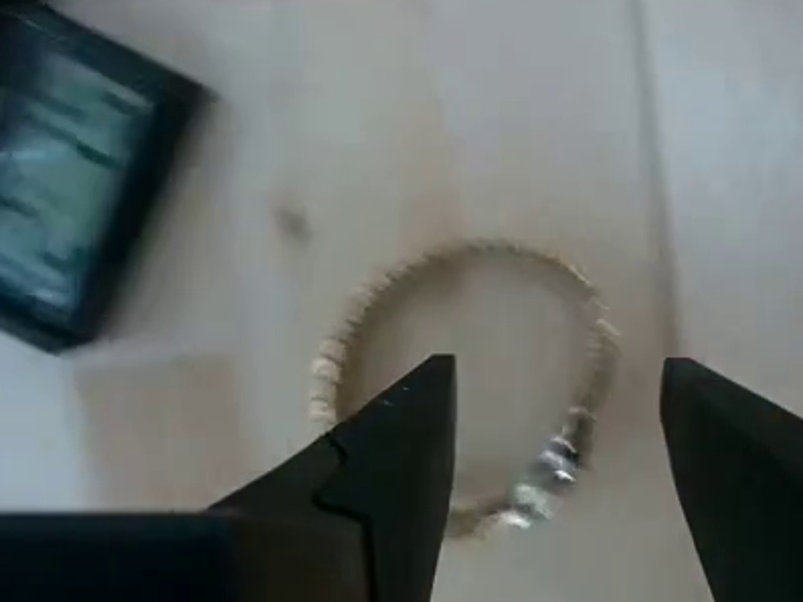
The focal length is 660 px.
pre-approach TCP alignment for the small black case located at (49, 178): Left: 99 mm; up: 28 mm
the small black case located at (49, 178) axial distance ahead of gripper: 30 mm
